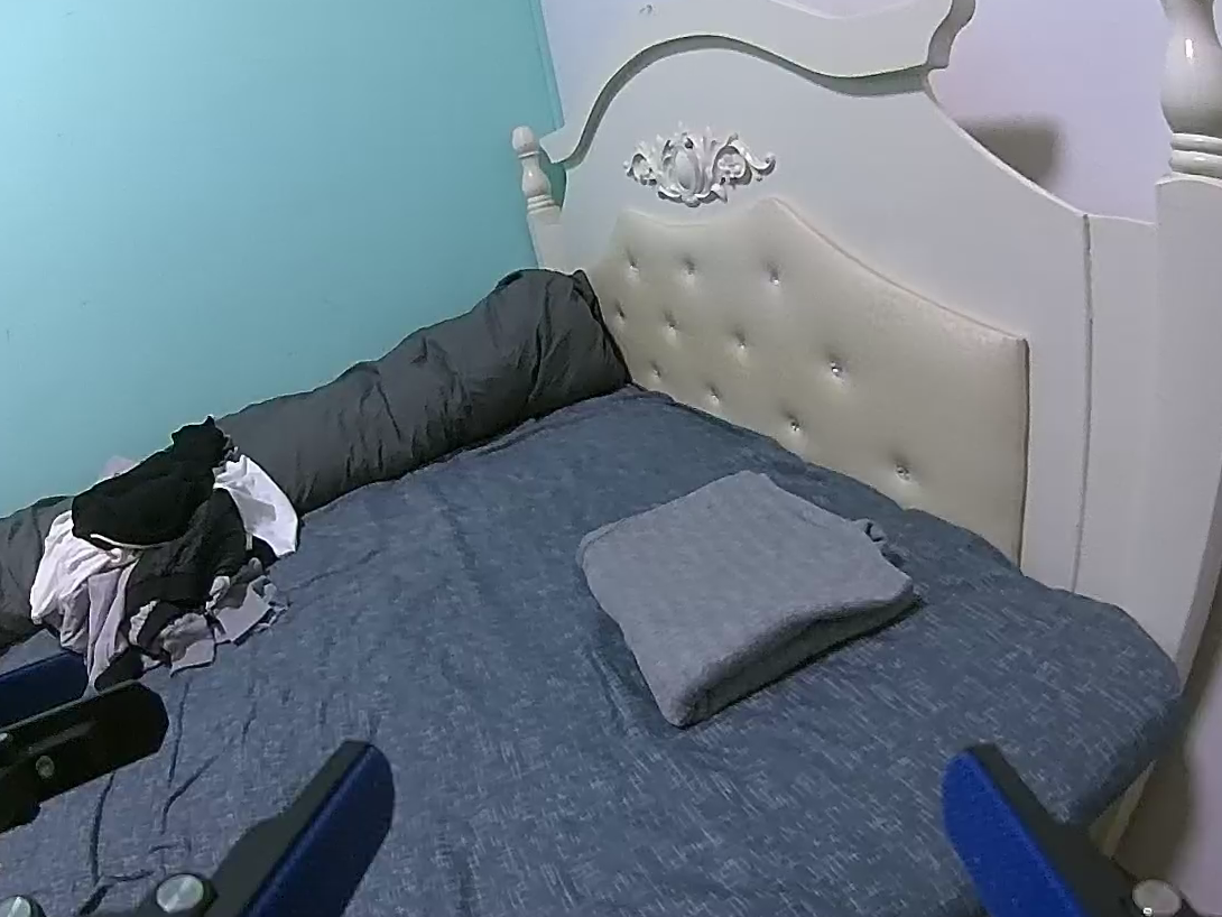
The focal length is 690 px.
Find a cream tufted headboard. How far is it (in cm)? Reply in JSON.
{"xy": [838, 359], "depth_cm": 69.9}
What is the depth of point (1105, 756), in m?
0.368
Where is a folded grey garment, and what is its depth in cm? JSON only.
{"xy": [743, 590], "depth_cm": 56.2}
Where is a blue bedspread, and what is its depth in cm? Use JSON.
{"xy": [559, 798], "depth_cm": 48.5}
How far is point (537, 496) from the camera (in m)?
0.954
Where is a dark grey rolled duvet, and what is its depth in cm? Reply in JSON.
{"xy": [404, 416], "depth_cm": 111.3}
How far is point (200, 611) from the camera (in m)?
0.795
